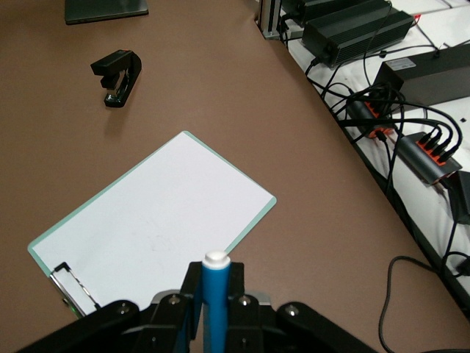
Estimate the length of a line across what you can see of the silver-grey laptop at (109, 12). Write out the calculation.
Physical span ≈ 21.6 cm
Opposite edges: (64, 12), (147, 12)
Apparent span = 147 − 64 = 83 px
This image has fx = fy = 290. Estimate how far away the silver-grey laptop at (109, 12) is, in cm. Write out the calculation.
Depth = focal length × physical span / apparent span = 290 × 21.6 / 83 = 75.5 cm
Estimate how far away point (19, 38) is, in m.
0.692
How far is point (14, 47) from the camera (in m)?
0.671
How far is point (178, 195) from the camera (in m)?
0.456
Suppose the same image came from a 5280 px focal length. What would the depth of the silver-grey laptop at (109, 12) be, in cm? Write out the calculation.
Depth = focal length × physical span / apparent span = 5280 × 21.6 / 83 = 1374.1 cm
